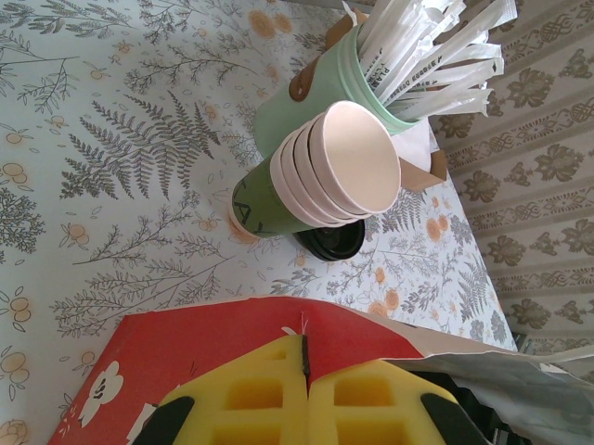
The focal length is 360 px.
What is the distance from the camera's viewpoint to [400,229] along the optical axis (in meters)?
0.550

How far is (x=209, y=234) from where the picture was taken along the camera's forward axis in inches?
13.65

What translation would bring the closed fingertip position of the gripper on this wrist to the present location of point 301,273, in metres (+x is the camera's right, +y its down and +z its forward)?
(-0.001, 0.023, 0.313)

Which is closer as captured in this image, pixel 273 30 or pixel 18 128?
pixel 18 128

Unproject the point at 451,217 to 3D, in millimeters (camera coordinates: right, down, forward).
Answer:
(279, -11, 664)

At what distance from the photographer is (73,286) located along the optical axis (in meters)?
0.266

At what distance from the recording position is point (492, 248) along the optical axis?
75.5 centimetres

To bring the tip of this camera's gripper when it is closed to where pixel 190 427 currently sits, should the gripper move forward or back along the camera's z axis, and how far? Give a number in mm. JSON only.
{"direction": "back", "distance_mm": 39}

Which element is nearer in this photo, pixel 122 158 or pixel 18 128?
pixel 18 128

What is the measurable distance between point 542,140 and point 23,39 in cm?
73.8

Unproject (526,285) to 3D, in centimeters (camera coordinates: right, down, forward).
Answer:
(45.9, 12.6, 72.7)

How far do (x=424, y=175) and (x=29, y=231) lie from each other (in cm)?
47.8

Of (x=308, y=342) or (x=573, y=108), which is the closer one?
(x=308, y=342)

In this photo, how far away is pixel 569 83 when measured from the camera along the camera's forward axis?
588 millimetres

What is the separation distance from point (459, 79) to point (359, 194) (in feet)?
0.500

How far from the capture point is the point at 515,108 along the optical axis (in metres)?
0.651

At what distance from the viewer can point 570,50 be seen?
0.576m

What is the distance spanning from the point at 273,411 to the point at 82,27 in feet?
1.234

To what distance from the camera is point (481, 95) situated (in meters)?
0.304

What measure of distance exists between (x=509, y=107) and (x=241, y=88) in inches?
20.24

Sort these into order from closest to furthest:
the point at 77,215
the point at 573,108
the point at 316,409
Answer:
the point at 316,409
the point at 77,215
the point at 573,108

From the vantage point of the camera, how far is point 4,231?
24.8 cm

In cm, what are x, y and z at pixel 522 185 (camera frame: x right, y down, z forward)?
(42.1, -7.1, 68.0)

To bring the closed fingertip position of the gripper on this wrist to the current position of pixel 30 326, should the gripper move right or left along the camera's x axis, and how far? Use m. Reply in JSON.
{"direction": "left", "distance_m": 0.186}

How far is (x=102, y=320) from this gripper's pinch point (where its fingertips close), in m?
0.238

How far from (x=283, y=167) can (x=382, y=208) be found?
0.081 meters

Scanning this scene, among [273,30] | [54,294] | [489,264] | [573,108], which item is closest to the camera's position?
[54,294]
